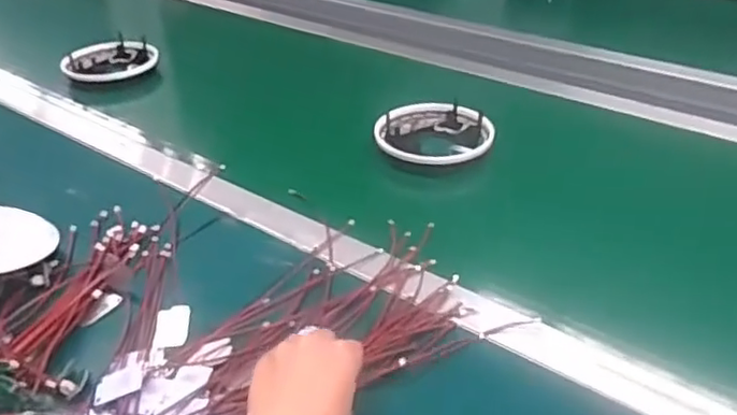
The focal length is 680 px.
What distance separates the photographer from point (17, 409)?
1.530ft

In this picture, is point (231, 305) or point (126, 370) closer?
point (126, 370)

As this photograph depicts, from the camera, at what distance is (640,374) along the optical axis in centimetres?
49.8

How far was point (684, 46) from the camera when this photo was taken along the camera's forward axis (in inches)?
56.70

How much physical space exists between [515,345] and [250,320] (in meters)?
0.21

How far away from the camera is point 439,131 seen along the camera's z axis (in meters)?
0.81

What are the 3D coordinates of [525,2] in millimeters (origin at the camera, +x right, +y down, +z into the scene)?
(332, -432, 1442)

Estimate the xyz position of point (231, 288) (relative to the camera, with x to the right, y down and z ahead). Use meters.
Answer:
(-0.118, 0.070, 0.590)

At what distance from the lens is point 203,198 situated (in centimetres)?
70.6

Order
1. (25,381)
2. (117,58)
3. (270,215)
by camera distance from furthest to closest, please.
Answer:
(117,58) → (270,215) → (25,381)

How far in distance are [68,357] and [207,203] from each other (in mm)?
218

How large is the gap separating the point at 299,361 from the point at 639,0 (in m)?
1.28

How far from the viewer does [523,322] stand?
1.768 ft

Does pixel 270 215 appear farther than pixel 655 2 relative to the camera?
No

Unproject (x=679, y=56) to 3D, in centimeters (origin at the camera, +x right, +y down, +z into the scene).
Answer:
(66.6, -32.3, 146.3)

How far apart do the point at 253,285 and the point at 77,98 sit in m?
0.55

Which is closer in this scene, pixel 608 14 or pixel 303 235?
pixel 303 235

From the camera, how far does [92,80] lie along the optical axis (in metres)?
0.97

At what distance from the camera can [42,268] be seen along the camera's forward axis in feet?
1.98

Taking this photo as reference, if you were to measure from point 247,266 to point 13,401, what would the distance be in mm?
214

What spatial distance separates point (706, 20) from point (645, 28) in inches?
4.61

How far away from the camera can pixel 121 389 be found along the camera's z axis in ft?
1.61

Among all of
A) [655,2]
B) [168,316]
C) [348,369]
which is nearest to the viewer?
[348,369]
